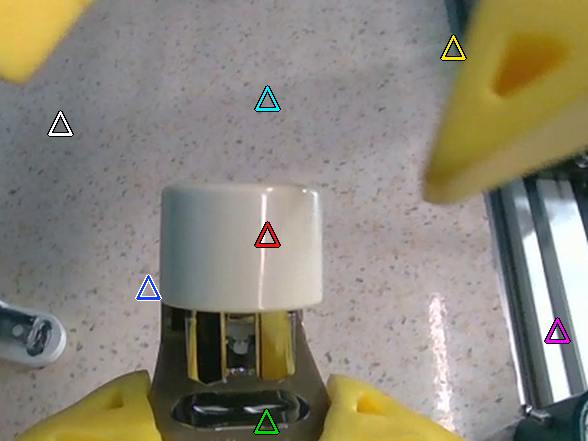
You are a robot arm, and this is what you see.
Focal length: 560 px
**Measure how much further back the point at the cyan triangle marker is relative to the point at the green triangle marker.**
The point at the cyan triangle marker is farther by 30.4 centimetres.

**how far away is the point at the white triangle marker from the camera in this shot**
About 35.4 centimetres from the camera.

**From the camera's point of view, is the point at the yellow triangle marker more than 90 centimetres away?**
No.

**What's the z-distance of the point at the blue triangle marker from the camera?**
30.3 centimetres or so.

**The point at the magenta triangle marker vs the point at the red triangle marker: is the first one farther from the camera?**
Yes.

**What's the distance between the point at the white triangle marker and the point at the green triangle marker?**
About 32.8 centimetres, straight-line.

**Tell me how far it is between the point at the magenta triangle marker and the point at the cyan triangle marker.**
Around 22.4 centimetres, point to point.

